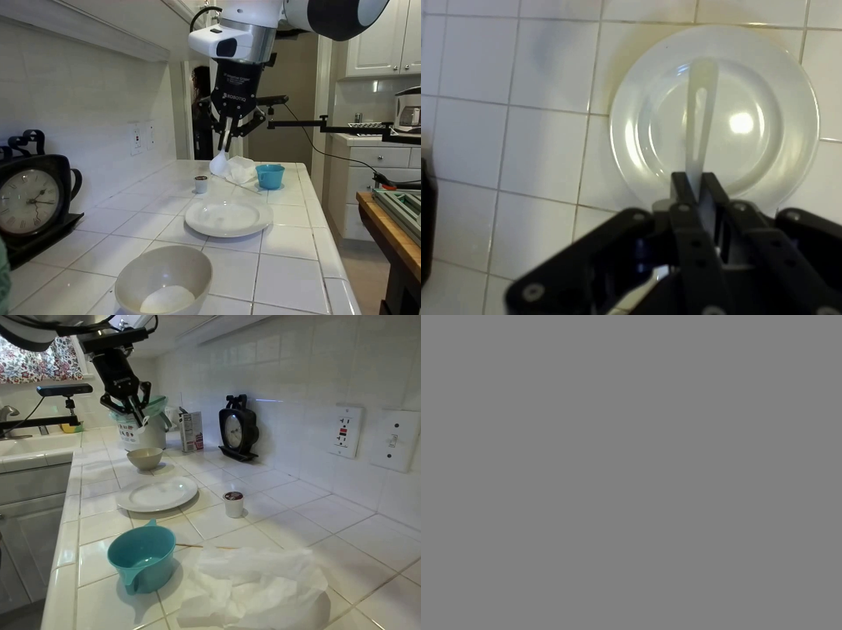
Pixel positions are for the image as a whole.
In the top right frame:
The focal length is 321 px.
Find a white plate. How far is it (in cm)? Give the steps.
Pixel: (796, 123)
Edges: (609, 110), (818, 125)
Span in the image = √((818 − 609)² + (125 − 110)²) = 210 px
True span ≈ 21.6 cm
Distance = focal length × true span ÷ span in the image = 321 × 21.6 ÷ 210 = 33.0 cm
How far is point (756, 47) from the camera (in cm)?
33.0
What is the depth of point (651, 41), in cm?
37.0
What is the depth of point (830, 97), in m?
0.325
